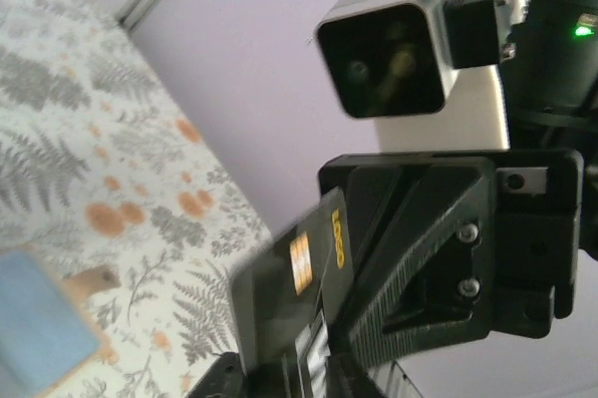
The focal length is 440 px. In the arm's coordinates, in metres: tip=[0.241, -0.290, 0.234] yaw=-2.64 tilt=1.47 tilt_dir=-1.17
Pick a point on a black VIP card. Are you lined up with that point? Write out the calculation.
Black VIP card: at (292, 284)
Where the gripper would land if lowered vertically: (282, 381)
Error right in the picture ≈ -0.009 m, ignoring height (the point only appears right of the landing spot because of the viewpoint)
Error up in the picture ≈ 0.014 m
Picture right, in the arm's axes = (cos(yaw), sin(yaw)) = (cos(-2.64), sin(-2.64)) = (-0.877, -0.481)
Picture up, in the arm's axes = (-sin(yaw), cos(yaw)) = (0.481, -0.877)
Move = error right × picture right + error up × picture up = -0.009 × (-0.877, -0.481) + 0.014 × (0.481, -0.877) = (0.015, -0.008) m
New position = tip + move = (0.241, -0.290) + (0.015, -0.008) = (0.256, -0.298) m
Distance to move = √(0.015² + (-0.008)²) = 0.017 m
Lined up (within 0.02 m)? 0.017 < 0.02, so yes
